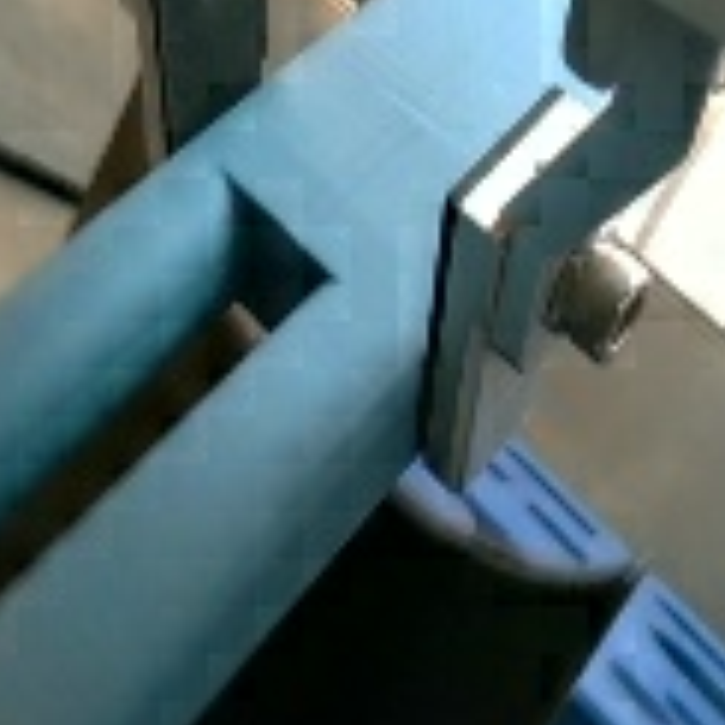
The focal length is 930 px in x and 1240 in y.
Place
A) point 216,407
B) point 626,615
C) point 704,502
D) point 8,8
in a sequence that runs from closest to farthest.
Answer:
point 216,407, point 626,615, point 8,8, point 704,502

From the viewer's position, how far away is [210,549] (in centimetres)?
15.7

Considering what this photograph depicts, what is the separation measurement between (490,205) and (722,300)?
530 mm

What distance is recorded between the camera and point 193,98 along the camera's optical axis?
21.7 centimetres

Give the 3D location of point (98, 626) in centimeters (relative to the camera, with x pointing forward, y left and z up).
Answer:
(14.6, 4.3, -3.2)

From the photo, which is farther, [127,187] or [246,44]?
[246,44]

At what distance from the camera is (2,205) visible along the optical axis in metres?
0.348

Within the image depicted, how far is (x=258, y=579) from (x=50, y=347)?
5.6 centimetres

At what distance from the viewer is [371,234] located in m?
0.198

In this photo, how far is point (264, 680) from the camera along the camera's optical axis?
16.1 centimetres

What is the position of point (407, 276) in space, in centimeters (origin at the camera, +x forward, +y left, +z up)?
(19.3, -0.9, 1.3)

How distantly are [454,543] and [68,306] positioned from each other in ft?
0.280

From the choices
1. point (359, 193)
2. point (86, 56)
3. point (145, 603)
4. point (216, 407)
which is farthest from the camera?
point (86, 56)

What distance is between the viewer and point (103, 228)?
0.617 feet

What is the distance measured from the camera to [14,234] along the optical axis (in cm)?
33.2

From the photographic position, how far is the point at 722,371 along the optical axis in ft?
1.842

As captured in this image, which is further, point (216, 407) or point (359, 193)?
point (359, 193)

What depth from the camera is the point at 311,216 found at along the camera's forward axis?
19.8 centimetres

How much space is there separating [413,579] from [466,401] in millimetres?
31

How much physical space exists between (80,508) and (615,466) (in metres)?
0.434

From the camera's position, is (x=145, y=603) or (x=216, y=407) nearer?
(x=145, y=603)

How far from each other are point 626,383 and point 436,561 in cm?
44.6

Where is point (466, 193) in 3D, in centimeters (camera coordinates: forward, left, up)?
(15.6, -1.7, 2.1)
